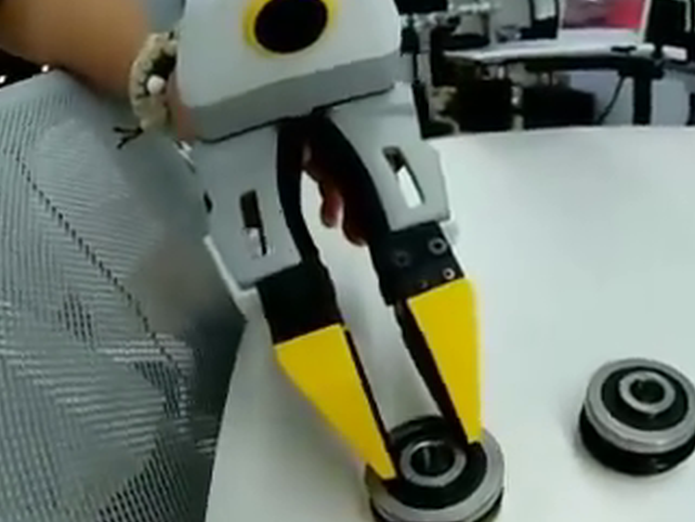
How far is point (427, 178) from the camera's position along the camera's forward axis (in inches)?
5.88

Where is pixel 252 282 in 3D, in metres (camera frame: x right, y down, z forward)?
(-0.030, 0.006, 0.141)

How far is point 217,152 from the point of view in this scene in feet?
0.491

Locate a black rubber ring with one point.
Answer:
[486, 492]

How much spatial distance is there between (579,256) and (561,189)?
110 millimetres

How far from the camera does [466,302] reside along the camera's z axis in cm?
13.6

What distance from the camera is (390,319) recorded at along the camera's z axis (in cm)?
22.8

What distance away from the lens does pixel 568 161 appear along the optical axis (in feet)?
1.244

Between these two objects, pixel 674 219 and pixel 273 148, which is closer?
pixel 273 148

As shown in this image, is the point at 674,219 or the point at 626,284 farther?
the point at 674,219

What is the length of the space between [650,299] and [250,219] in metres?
0.186

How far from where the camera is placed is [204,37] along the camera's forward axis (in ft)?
0.380

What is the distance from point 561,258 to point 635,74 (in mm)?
525

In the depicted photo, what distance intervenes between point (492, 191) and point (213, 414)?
0.258m

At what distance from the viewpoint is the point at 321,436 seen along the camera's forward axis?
17.2 centimetres

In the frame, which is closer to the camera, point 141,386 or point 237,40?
point 237,40

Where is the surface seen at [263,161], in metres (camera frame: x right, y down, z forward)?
(-0.029, -0.033, 0.148)

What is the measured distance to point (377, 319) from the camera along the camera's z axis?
9.08 inches
